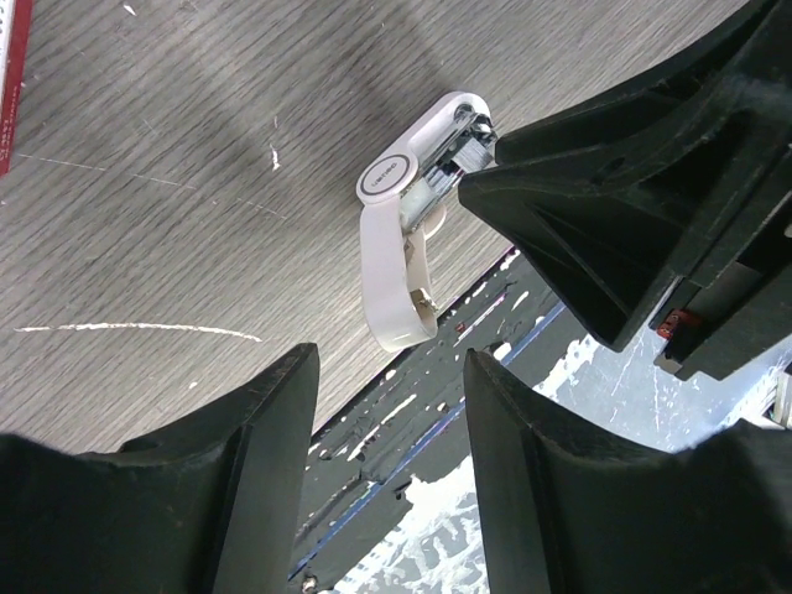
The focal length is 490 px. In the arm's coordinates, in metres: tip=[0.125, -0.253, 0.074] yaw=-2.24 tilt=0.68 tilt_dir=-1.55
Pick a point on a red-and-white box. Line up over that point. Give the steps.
Red-and-white box: pixel (20, 31)
Going straight down, the gripper lands at: (388, 353)
Gap right in the picture ≈ -0.072 m
Gap up in the picture ≈ 0.087 m
Picture right, in the arm's axes = (cos(yaw), sin(yaw)) = (cos(-2.24), sin(-2.24)) = (-0.620, -0.784)
Picture up, in the arm's axes = (-sin(yaw), cos(yaw)) = (0.784, -0.620)
Move = gap right × picture right + gap up × picture up = -0.072 × (-0.620, -0.784) + 0.087 × (0.784, -0.620) = (0.113, 0.003) m
Goal = tip + move = (0.125, -0.253) + (0.113, 0.003) = (0.238, -0.250) m
Length of the move = √(0.113² + 0.003²) = 0.113 m
Lined up before moving (within 0.02 m)? 0.113 ≥ 0.02, so no
